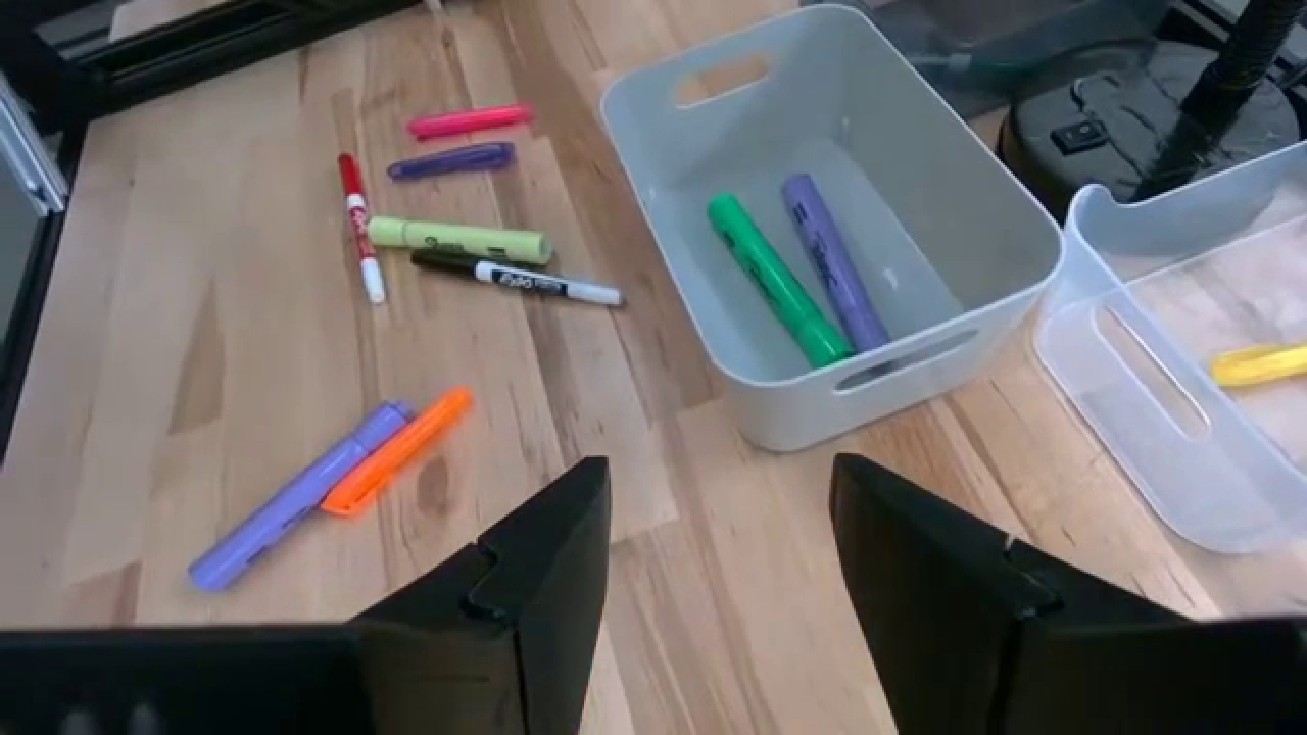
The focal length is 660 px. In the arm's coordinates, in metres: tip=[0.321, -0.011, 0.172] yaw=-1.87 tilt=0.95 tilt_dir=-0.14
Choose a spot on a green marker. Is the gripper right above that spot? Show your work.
Green marker: at (777, 276)
Spot straight below the gripper: (793, 661)
Offset right in the picture: about 0.011 m (measured in the arm's xy plane; from this camera angle, the point appears left of the landing spot)
Offset up in the picture: about 0.171 m
Picture right, in the arm's axes = (cos(yaw), sin(yaw)) = (cos(-1.87), sin(-1.87)) = (-0.295, -0.956)
Picture up, in the arm's axes = (-sin(yaw), cos(yaw)) = (0.956, -0.295)
Move = offset right * picture right + offset up * picture up = 0.011 * (-0.295, -0.956) + 0.171 * (0.956, -0.295) = (0.160, -0.061) m
Target = tip + move = (0.321, -0.011) + (0.160, -0.061) = (0.481, -0.072) m
Distance to move = sqrt(0.160^2 + (-0.061)^2) = 0.171 m
Lined up (within 0.02 m)? 0.171 >= 0.02, so no
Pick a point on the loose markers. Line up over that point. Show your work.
Loose markers: at (440, 239)
Spot straight below the gripper: (793, 661)
Offset right in the picture: about -0.181 m
Offset up in the picture: about 0.232 m
Picture right, in the arm's axes = (cos(yaw), sin(yaw)) = (cos(-1.87), sin(-1.87)) = (-0.295, -0.956)
Picture up, in the arm's axes = (-sin(yaw), cos(yaw)) = (0.956, -0.295)
Move = offset right * picture right + offset up * picture up = -0.181 * (-0.295, -0.956) + 0.232 * (0.956, -0.295) = (0.275, 0.105) m
Target = tip + move = (0.321, -0.011) + (0.275, 0.105) = (0.596, 0.094) m
Distance to move = sqrt(0.275^2 + 0.105^2) = 0.294 m
Lined up before moving (within 0.02 m)? 0.294 >= 0.02, so no
